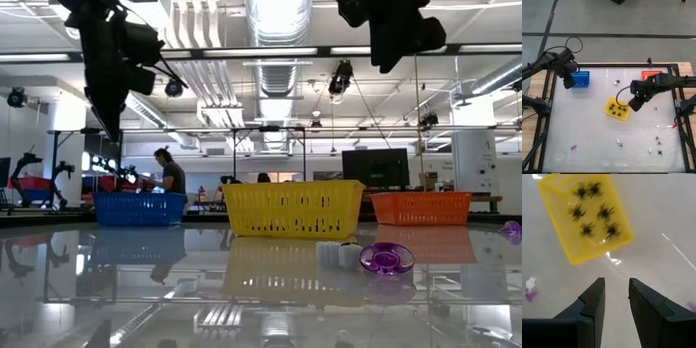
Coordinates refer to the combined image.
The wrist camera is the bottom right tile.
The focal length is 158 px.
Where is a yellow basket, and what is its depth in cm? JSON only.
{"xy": [585, 215], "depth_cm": 30.1}
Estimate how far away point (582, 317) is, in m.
0.058
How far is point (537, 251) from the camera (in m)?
0.333
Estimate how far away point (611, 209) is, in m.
0.289
